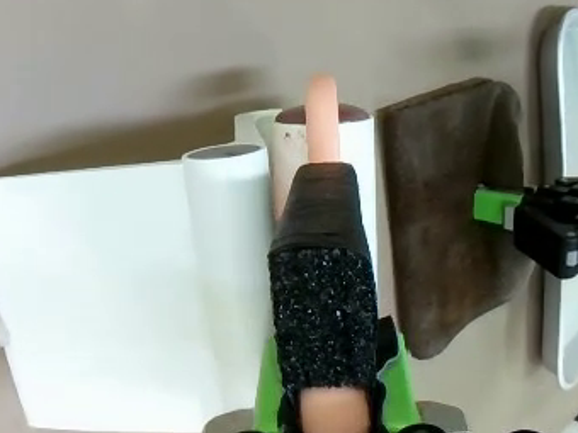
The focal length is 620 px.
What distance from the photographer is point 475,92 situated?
0.397 meters

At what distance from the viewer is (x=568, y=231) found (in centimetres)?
33.7

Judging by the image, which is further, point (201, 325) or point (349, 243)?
point (201, 325)

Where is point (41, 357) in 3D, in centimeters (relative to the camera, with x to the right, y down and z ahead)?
(-9.3, 5.4, 21.7)

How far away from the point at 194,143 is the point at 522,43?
31.6cm

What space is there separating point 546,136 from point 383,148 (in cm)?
21.1

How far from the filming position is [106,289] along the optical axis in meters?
0.205

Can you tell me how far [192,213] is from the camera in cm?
18.4

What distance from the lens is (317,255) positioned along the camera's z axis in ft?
0.351

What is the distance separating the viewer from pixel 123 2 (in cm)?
23.3

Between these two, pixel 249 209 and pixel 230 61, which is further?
pixel 230 61

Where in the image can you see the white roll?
(366, 140)

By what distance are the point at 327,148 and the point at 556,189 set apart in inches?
10.49

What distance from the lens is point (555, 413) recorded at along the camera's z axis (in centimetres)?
61.4

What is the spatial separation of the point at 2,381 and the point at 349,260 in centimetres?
17.8

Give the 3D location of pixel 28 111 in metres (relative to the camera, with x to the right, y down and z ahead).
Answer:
(-0.098, -0.038, 0.215)

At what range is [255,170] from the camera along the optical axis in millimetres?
177

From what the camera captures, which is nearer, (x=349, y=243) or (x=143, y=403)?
(x=349, y=243)
